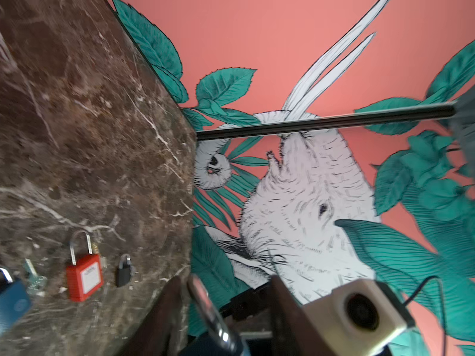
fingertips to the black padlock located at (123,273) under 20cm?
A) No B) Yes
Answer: A) No
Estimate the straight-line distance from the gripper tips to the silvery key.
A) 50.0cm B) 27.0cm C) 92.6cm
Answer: B) 27.0cm
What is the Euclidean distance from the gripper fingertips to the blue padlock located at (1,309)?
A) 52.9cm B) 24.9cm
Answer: B) 24.9cm
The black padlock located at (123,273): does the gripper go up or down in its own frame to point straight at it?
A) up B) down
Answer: B) down
